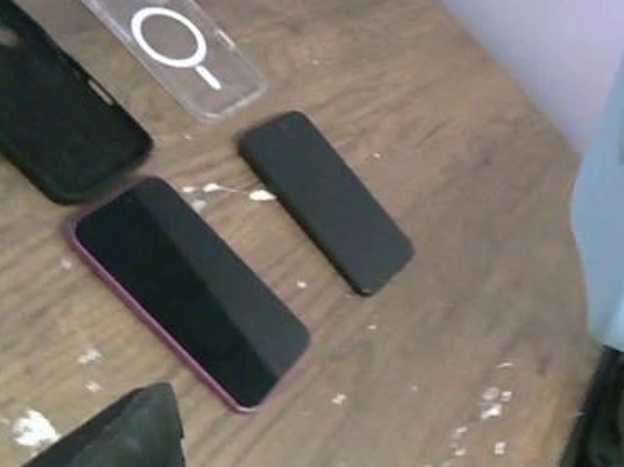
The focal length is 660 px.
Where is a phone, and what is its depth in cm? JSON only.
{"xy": [152, 249], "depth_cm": 37.8}
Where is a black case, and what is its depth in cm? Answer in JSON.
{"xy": [19, 87], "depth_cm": 38.9}
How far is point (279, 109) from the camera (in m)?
0.517
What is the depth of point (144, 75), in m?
0.456
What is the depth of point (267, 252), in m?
0.434
